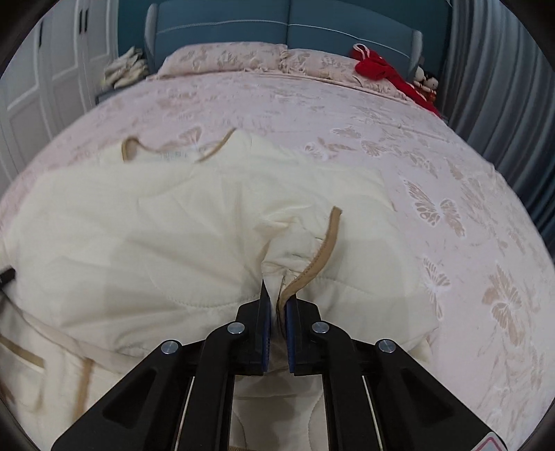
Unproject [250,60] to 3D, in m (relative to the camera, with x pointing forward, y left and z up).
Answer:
(0.779, 0.132, 0.825)

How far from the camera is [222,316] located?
0.117 m

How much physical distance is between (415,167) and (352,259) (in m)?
0.320

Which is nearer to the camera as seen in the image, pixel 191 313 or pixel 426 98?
pixel 191 313

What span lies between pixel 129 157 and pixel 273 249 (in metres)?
0.271

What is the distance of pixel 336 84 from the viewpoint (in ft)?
2.674

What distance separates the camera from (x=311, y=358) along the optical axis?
6.6cm

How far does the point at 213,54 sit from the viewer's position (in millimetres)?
748

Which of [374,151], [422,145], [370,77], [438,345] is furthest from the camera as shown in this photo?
[370,77]

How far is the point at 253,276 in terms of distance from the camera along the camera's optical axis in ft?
0.441

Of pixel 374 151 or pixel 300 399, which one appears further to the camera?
pixel 374 151

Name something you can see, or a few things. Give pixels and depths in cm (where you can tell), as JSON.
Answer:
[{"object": "red garment", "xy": [385, 72], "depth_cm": 80.1}, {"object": "tan trim strip", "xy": [322, 250]}, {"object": "blue headboard", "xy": [287, 27]}]

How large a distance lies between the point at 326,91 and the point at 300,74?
285mm

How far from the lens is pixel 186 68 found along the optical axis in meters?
0.743

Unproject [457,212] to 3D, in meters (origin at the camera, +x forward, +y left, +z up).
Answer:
(0.266, -0.299, 0.035)

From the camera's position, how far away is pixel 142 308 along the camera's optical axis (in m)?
0.106

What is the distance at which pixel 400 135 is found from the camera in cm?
44.6

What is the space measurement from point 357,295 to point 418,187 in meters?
0.264
